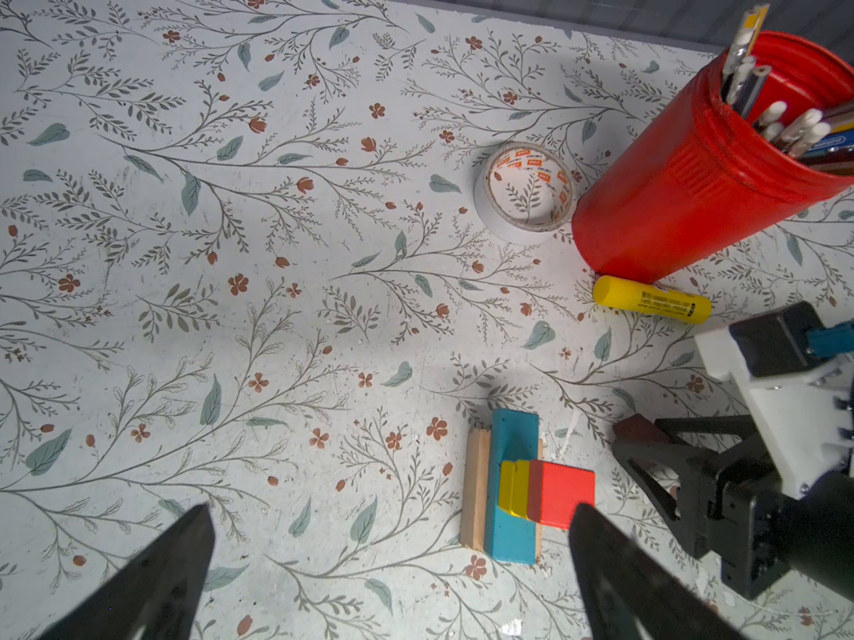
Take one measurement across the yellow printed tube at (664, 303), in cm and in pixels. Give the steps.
Real span ≈ 10.3 cm
Edge pixels: (593, 288), (710, 313)
Span in the image = √((710 - 593)² + (313 - 288)²) = 120 px
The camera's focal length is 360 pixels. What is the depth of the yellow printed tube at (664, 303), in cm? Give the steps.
Depth = focal length × real span / span in the image = 360 × 10.3 / 120 = 30.9 cm
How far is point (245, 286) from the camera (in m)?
0.302
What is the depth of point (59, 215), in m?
0.298
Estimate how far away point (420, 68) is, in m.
0.385
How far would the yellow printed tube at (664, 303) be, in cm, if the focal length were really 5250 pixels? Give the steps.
Depth = focal length × real span / span in the image = 5250 × 10.3 / 120 = 450.6 cm
